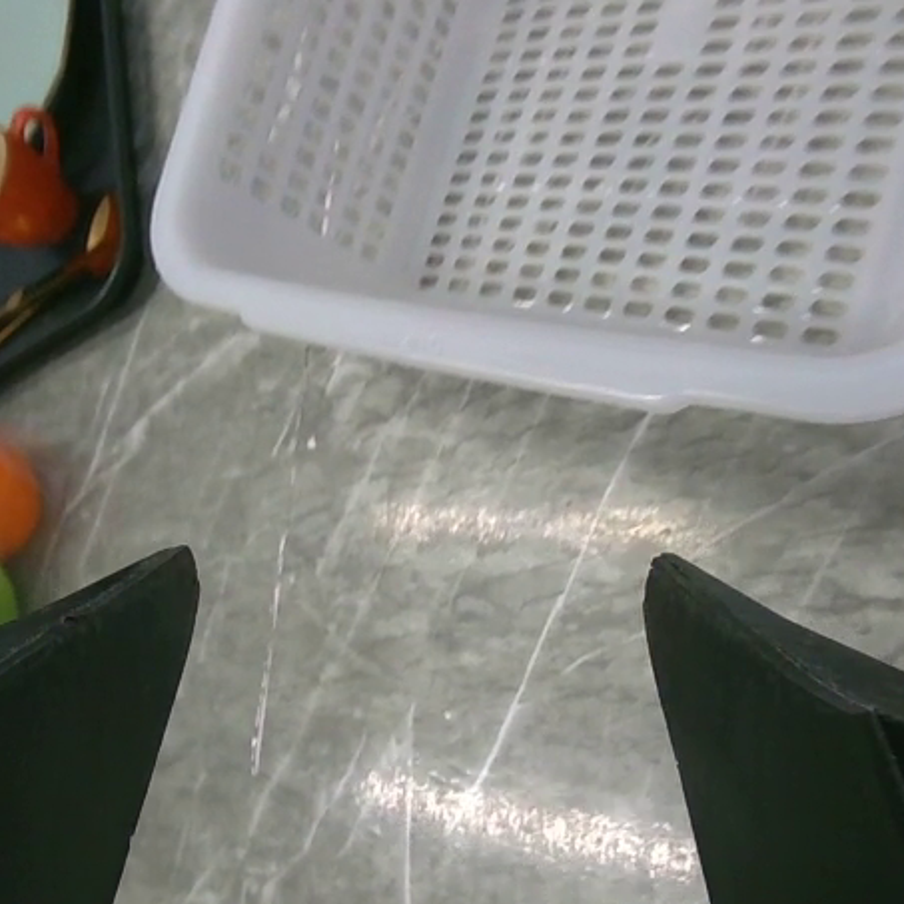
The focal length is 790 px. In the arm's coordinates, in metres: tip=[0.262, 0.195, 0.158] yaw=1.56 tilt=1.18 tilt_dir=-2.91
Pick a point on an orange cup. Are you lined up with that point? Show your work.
Orange cup: pixel (8, 198)
Where the gripper would land if lowered vertically: (647, 614)
Gap right in the image ≈ -0.335 m
Gap up in the image ≈ 0.240 m
Image right, in the arm's axes = (cos(yaw), sin(yaw)) = (cos(1.56), sin(1.56)) = (0.011, 1.000)
Image up, in the arm's axes = (-sin(yaw), cos(yaw)) = (-1.000, 0.011)
Move = gap right * image right + gap up * image up = -0.335 * (0.011, 1.000) + 0.240 * (-1.000, 0.011) = (-0.244, -0.332) m
Target = tip + move = (0.262, 0.195) + (-0.244, -0.332) = (0.018, -0.137) m
Length of the move = sqrt((-0.244)^2 + (-0.332)^2) = 0.412 m
Lined up (within 0.02 m)? 0.412 >= 0.02, so no
